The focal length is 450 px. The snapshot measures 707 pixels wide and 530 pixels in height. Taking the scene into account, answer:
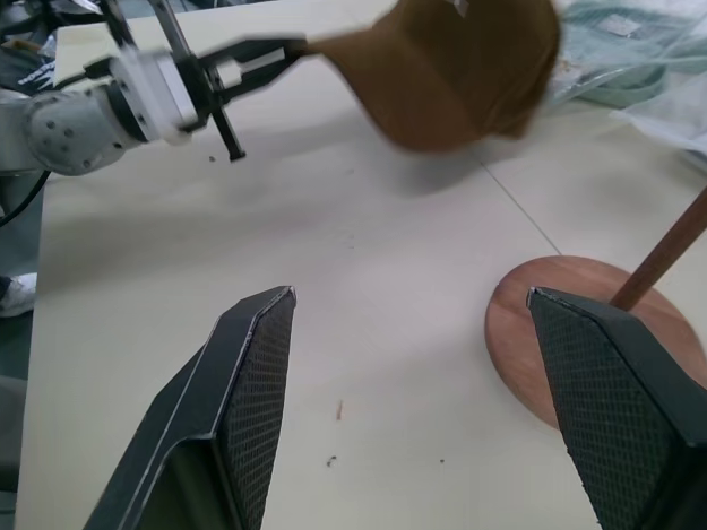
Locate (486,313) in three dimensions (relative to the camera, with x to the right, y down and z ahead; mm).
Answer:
(95, 35, 317)

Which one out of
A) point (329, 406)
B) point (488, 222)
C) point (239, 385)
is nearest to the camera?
point (239, 385)

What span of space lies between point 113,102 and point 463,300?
0.293 meters

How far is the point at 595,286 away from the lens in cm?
32.8

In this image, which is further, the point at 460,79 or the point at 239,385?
the point at 460,79

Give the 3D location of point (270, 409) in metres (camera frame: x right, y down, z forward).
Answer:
(-0.015, 0.026, 0.079)

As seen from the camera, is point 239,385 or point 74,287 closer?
point 239,385

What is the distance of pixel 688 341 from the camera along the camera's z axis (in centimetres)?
30.3

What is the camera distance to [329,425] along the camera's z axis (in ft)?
0.920

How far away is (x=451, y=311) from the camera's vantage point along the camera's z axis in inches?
13.55

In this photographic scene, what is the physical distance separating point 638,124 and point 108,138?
473 millimetres

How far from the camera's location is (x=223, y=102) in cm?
32.8

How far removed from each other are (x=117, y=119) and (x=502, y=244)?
317mm

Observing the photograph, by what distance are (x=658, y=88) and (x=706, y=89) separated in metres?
0.051

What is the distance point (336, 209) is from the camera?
40.1 cm

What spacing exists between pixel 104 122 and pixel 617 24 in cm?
54.1

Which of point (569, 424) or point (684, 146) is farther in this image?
point (684, 146)

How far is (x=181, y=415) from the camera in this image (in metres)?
0.060

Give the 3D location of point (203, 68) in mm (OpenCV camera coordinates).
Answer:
(-105, -138, 309)

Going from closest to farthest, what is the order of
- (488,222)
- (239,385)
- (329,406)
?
1. (239,385)
2. (329,406)
3. (488,222)

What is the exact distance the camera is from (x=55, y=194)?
401 mm

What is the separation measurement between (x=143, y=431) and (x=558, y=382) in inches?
3.02

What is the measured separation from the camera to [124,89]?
0.298 metres
